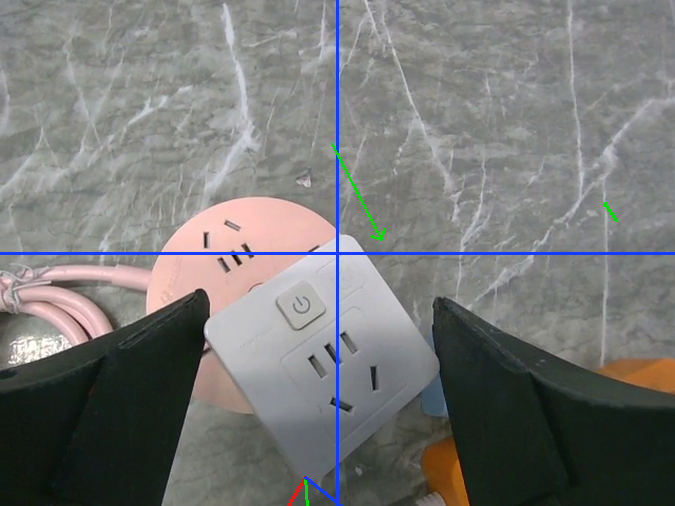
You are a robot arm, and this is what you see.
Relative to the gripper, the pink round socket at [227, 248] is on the left.
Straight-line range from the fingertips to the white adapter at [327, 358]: 25 mm.
